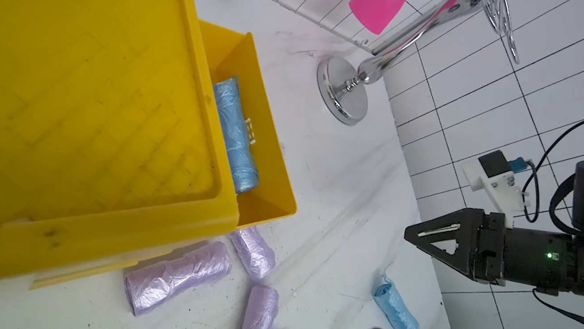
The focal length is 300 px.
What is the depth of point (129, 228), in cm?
10.7
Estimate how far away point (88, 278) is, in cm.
28.2
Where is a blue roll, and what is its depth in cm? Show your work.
Pixel: (228, 97)
Edges: (225, 81), (248, 190)
Size in pixels = √((248 - 225)² + (190 - 81)²) = 111 px
True size ≈ 10.6 cm
Depth = focal length × true size / size in pixels = 300 × 10.6 / 111 = 28.6 cm
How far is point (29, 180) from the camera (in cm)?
9.6
